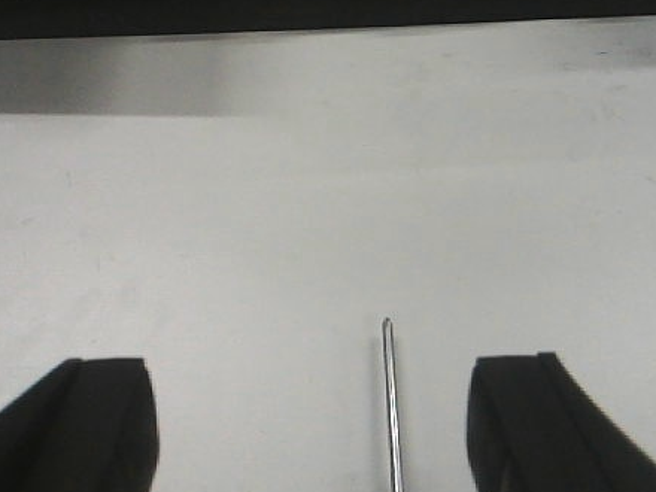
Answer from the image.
### Depth check: which is nearer the camera, point (458, 383) or point (446, 175)? Answer in a sentence.
I'd say point (458, 383).

### Am I right that point (30, 88) is closer to the camera than point (500, 422), or not? True or false?
False

### what depth is point (482, 176) at
Use mm. Answer in a sentence.
Point (482, 176) sits about 488 mm away.

